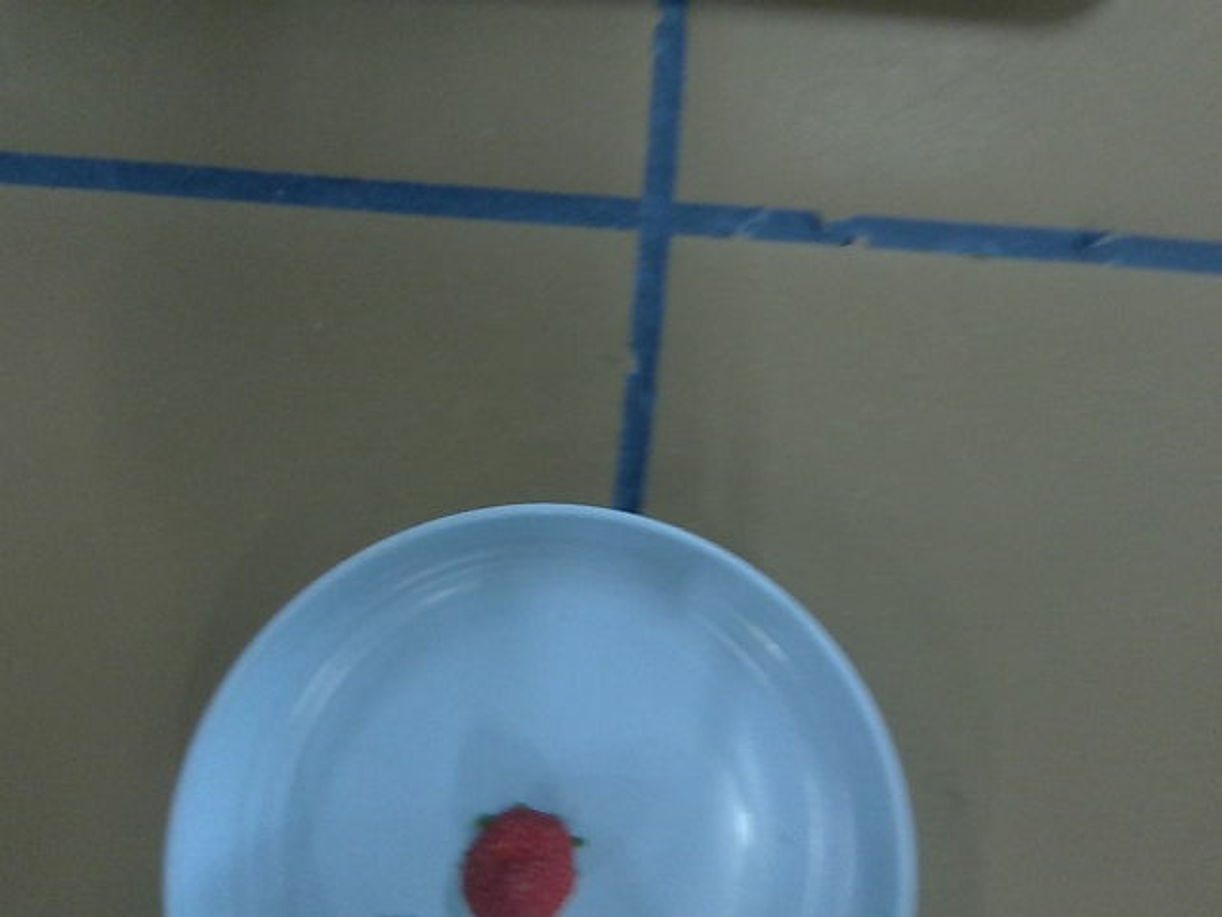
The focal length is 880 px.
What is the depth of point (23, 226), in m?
0.27
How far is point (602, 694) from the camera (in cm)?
25.7
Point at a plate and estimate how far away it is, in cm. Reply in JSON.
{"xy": [583, 663], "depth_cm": 25.7}
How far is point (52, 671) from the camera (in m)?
0.26
